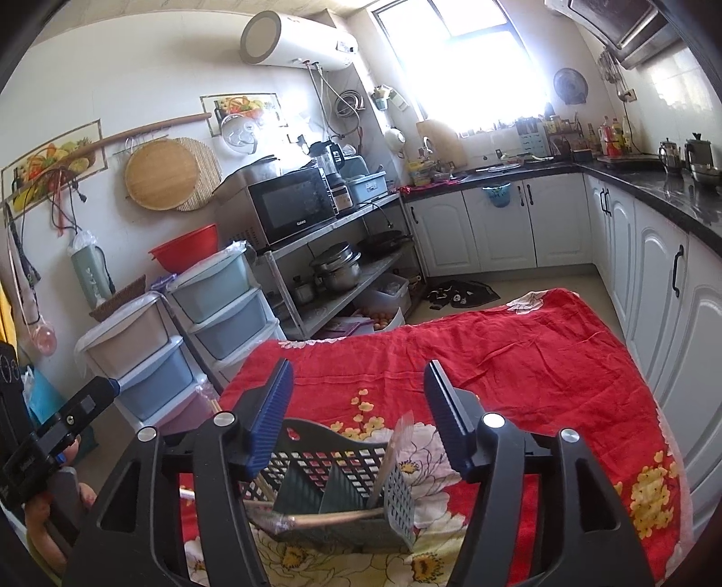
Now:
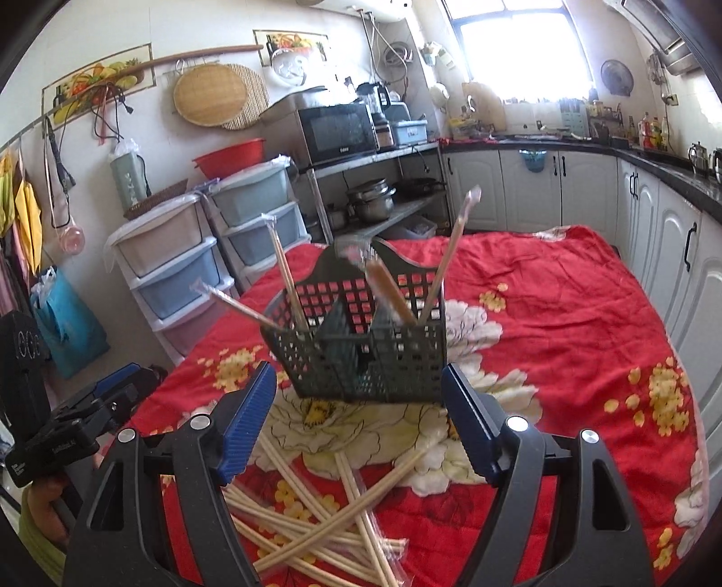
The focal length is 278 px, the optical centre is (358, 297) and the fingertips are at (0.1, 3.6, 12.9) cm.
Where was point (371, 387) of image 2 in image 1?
[337, 538]
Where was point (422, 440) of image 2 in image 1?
[390, 584]
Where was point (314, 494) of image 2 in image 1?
out of view
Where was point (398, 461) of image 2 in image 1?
out of view
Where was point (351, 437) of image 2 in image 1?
[325, 580]
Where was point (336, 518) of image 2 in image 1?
out of view
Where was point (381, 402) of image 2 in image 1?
[348, 551]
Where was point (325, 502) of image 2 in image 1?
out of view
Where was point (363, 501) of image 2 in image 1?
out of view
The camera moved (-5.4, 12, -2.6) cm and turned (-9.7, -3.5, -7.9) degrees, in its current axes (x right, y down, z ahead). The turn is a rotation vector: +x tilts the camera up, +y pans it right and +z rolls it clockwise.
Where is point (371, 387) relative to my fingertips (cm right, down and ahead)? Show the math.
In image 1: (337, 538)
Lens distortion: too large to triangulate
Depth by eye ≈ 27.9 cm
Right of the camera ≈ 1.4 cm
Down from the camera ≈ 9.4 cm
From the fingertips = (right, down, depth) - fingertips = (1.4, 9.4, 27.9) - (0.1, 3.6, 12.9) = (1.3, 5.8, 15.0) cm
If I closed now, would that point be between the fingertips? no
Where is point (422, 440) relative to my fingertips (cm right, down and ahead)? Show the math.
In image 1: (390, 584)
Lens distortion: too large to triangulate
Depth by eye ≈ 22.5 cm
Right of the camera ≈ 5.8 cm
Down from the camera ≈ 13.2 cm
From the fingertips = (right, down, depth) - fingertips = (5.8, 13.2, 22.5) - (0.1, 3.6, 12.9) = (5.7, 9.6, 9.6) cm
If I closed now, would that point be between the fingertips? no
